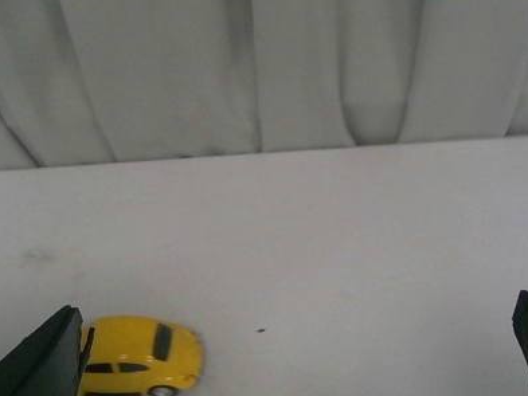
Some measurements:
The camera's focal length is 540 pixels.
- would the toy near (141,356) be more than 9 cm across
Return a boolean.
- False
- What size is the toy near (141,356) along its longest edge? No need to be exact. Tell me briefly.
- 7 cm, roughly.
